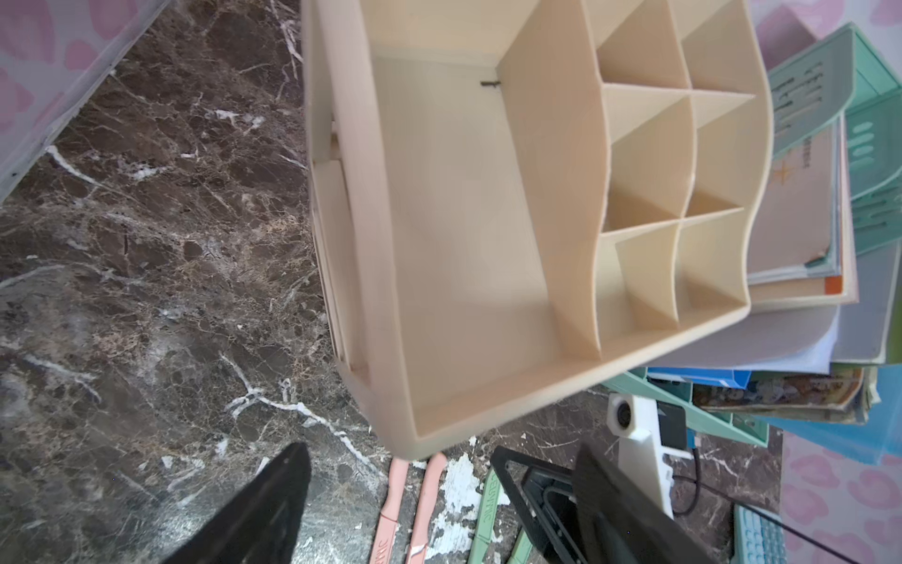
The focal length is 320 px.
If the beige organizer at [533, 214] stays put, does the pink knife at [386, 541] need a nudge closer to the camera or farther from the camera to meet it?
closer
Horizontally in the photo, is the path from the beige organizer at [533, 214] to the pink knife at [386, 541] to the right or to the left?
left
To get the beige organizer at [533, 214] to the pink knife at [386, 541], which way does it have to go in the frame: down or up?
down
